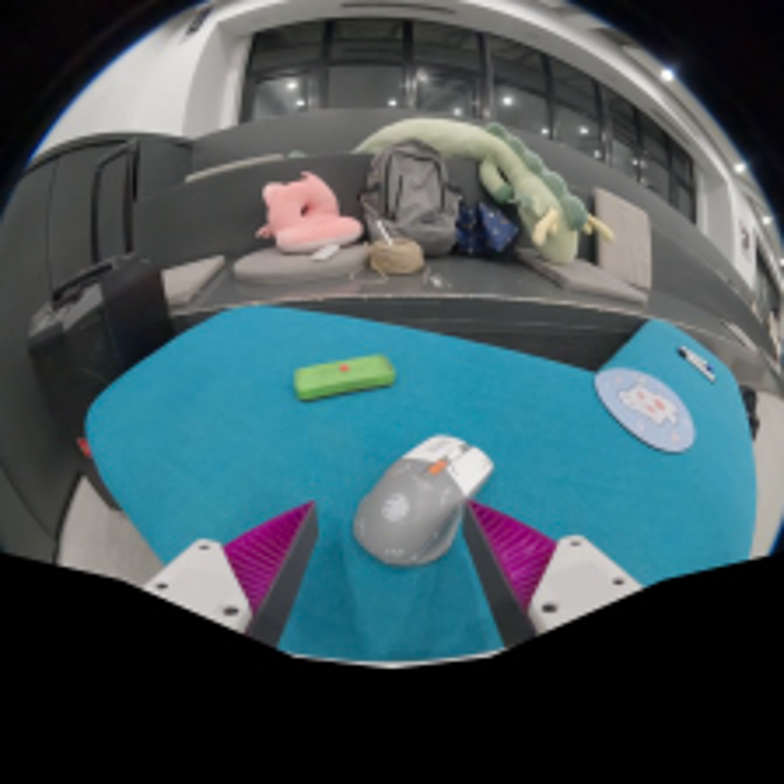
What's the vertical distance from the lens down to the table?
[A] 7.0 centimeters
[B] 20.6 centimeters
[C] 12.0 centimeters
[B] 20.6 centimeters
